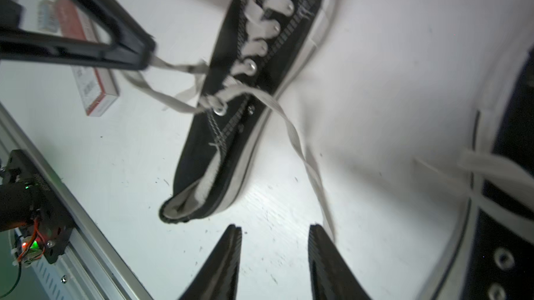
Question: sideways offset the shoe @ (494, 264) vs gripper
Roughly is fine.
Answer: Should be 12 cm right.

